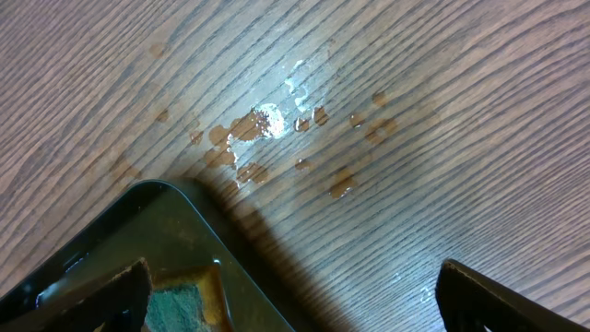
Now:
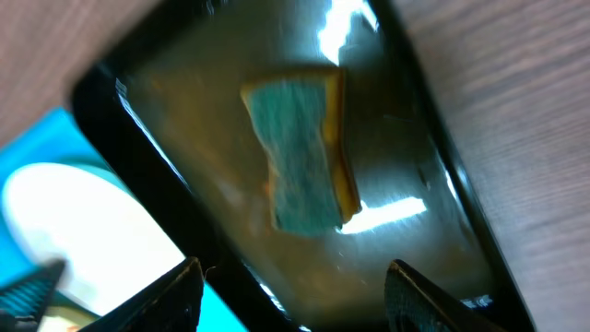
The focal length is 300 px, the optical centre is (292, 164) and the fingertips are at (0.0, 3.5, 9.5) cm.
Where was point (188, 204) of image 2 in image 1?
out of view
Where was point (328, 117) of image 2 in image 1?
[207, 307]
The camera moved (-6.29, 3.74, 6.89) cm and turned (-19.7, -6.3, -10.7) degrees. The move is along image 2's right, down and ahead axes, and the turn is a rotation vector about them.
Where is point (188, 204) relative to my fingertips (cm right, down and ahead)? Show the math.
Match in image 1: out of view, so can't triangulate
Depth ~ 22.7 cm
Right of the camera = (x - centre x) * depth / focal length = (188 - 292) * 22.7 / 300 = -7.9 cm
Down from the camera = (y - centre y) * depth / focal length = (204 - 164) * 22.7 / 300 = 3.0 cm
Offset = (right, down, depth) - fingertips = (-7.9, 3.0, 22.7) - (0.0, 3.5, 9.5) = (-7.9, -0.5, 13.2) cm
Would closing now pinch that exact spot? no
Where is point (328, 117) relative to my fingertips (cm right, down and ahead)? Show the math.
Match in image 1: (207, 307)
Lens distortion: small
Corrected for the turn = (207, 307) rotated by (19.7, 6.3, 10.7) degrees = (234, 180)
Shift in x = 234 - 328 = -94 px
Pixels from centre = 234 - 292 = -58 px
Depth = (focal length * move right - pixels from centre * move ahead) / shift = (300 * (-6.29) - (-58) * 6.89) / (-94) = (-1887 - (-399.62)) / (-94) = -1487.38 / (-94) = 15.8 cm
Right of the camera = (x - centre x) * depth / focal length = (328 - 292) * 15.8 / 300 = 1.9 cm
Down from the camera = (y - centre y) * depth / focal length = (117 - 164) * 15.8 / 300 = -2.5 cm
Offset = (right, down, depth) - fingertips = (1.9, -2.5, 15.8) - (0.0, 3.5, 9.5) = (1.9, -6.0, 6.3) cm
Would closing now pinch that exact spot? no
